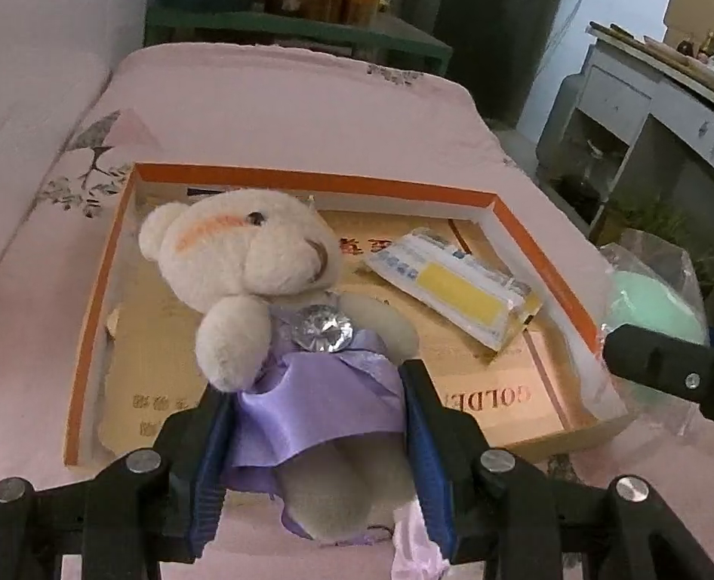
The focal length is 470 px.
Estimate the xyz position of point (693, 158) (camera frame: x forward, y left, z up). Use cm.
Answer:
(123.9, -117.4, 41.8)

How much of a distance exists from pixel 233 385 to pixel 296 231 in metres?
0.04

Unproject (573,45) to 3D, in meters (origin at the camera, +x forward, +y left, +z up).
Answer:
(1.942, -1.142, 1.215)

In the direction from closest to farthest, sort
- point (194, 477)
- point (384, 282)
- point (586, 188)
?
1. point (194, 477)
2. point (384, 282)
3. point (586, 188)

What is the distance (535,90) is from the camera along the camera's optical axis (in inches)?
89.55

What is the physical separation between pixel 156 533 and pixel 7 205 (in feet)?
0.99

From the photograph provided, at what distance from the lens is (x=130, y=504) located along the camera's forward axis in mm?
65

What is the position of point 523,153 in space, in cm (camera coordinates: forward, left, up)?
(219.1, -86.3, 68.1)

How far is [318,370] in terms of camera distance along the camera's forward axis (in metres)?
0.10

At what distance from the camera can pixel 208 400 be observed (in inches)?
3.78

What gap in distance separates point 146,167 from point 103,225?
0.167ft

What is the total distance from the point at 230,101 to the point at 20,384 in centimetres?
40.5

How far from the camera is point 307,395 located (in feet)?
0.32

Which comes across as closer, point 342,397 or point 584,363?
point 342,397

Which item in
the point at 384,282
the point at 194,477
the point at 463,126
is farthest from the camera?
the point at 463,126

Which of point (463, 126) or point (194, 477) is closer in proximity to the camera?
point (194, 477)

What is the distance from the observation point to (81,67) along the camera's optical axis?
0.41 m

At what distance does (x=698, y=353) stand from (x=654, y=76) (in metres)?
1.40

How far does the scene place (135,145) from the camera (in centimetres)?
37.1

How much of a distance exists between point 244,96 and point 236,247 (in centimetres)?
46.4

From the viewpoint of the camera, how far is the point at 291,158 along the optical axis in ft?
1.35

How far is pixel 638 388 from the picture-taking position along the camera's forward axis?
0.15m

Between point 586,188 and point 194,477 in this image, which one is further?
point 586,188
